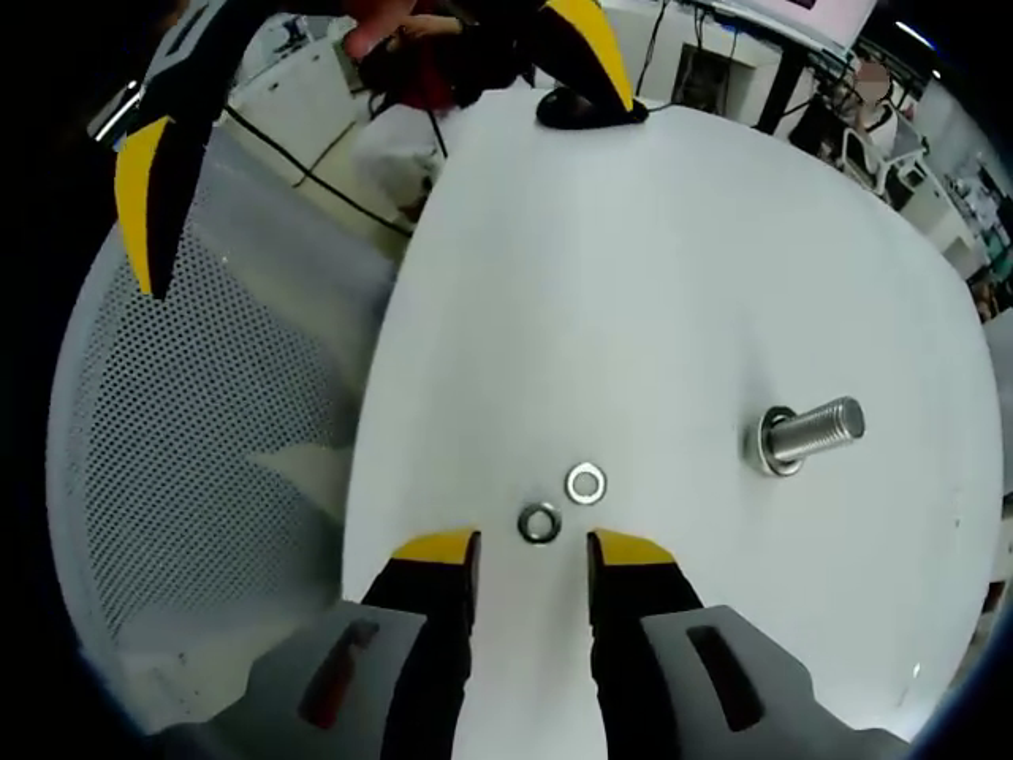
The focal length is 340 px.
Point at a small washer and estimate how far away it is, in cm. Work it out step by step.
Position in the image: (586, 467)
Opposite edges: (565, 483), (605, 483)
Span in the image = 605 - 565 = 40 px
True span ≈ 1.8 cm
Depth = focal length × true span / span in the image = 340 × 1.8 / 40 = 15.3 cm
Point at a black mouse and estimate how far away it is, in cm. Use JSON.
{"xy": [564, 110], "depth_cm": 21.3}
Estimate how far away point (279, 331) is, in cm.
13.2
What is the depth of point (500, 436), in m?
0.150
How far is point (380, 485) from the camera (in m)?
0.147
